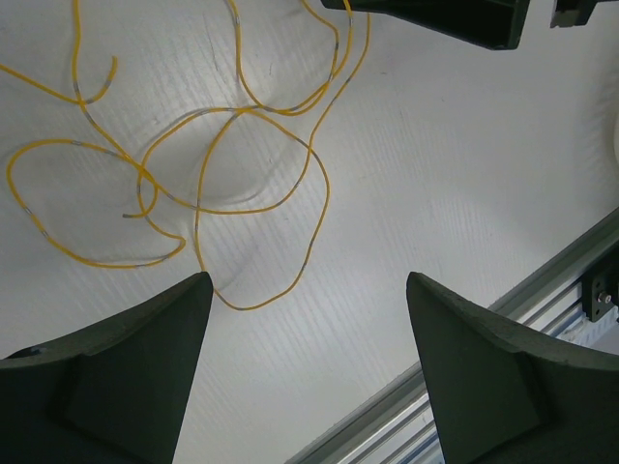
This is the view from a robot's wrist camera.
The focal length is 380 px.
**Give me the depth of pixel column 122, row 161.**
17 cm

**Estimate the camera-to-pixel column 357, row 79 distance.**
21 cm

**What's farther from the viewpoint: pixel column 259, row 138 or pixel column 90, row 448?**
Pixel column 259, row 138

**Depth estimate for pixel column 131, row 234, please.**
18 cm

